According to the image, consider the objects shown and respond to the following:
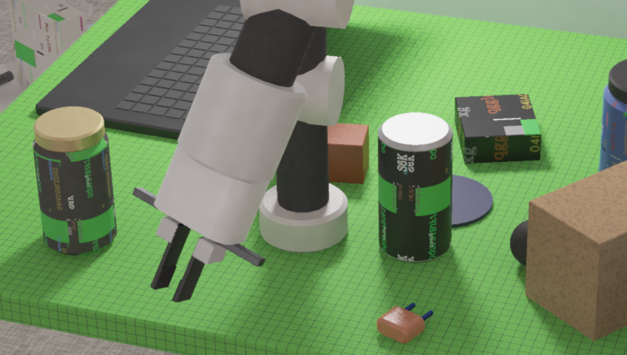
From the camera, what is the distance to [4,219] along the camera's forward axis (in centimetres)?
173.2

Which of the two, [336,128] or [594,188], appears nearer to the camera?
[594,188]

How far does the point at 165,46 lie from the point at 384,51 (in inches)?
9.43

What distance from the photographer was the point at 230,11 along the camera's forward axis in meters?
2.087

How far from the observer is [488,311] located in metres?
1.579

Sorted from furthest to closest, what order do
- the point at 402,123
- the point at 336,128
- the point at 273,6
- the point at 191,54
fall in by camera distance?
the point at 191,54, the point at 336,128, the point at 402,123, the point at 273,6

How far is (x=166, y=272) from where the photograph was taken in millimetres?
1315

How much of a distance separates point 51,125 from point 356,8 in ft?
1.906

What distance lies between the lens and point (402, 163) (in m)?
1.594

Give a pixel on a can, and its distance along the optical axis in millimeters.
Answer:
[415, 187], 1603 millimeters

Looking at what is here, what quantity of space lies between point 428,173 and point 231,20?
1.757ft

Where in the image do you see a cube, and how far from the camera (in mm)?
(348, 152), 1755 mm

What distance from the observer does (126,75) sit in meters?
1.958

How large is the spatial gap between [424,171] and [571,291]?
0.166 m

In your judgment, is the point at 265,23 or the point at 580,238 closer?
the point at 265,23

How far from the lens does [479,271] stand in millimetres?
1633

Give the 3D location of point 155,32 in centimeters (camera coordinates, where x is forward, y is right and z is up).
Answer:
(204.7, -17.6, 16.2)

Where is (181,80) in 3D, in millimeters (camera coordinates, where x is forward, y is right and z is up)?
(1942, -140, 103)

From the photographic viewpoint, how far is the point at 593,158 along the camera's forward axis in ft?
5.913
